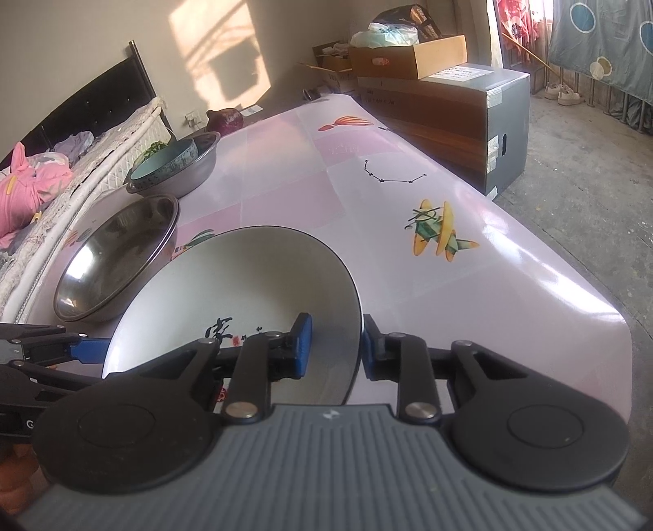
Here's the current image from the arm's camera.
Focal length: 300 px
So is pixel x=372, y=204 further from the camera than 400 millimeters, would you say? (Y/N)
N

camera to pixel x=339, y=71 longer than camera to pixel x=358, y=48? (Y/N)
Y

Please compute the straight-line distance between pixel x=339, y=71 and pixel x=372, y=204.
1425 millimeters

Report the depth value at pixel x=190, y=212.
352 millimeters

